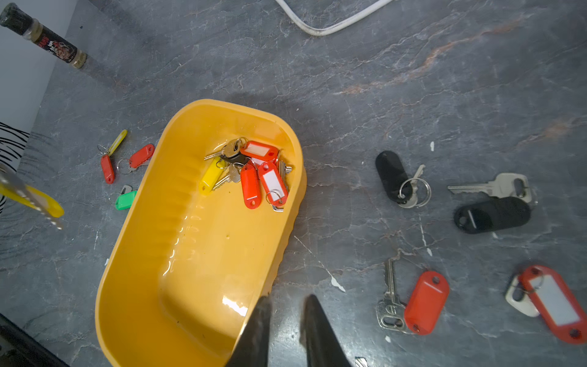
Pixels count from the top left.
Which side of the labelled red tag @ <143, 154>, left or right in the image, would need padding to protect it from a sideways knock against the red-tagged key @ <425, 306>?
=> right
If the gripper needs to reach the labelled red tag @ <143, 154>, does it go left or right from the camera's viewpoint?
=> left
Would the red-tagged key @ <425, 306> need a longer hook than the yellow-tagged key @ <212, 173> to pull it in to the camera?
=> no
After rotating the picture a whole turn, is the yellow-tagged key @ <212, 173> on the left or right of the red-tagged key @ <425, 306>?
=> left
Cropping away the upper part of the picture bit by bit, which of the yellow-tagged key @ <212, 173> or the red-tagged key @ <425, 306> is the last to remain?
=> the red-tagged key
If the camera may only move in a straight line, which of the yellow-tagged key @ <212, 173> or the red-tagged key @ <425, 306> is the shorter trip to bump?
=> the red-tagged key
